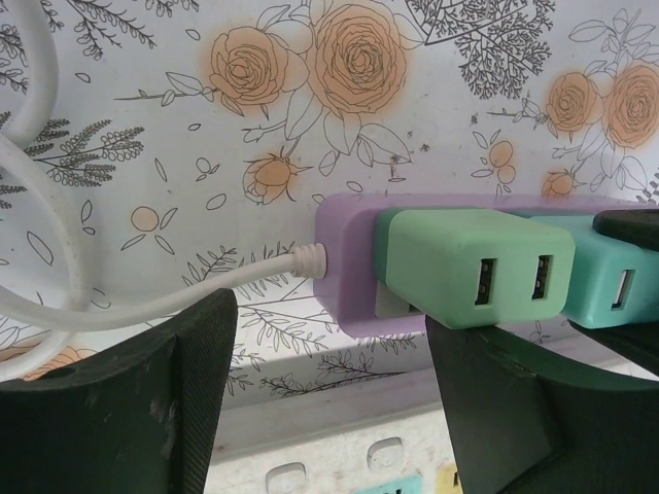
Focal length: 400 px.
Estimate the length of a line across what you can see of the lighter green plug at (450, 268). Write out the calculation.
Real size ≈ 5.5 cm
Opposite edges: (376, 268), (573, 268)
Size in the image = 573 − 376 = 197 px
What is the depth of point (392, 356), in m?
0.192
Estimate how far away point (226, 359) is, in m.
0.136
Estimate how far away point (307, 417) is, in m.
0.163
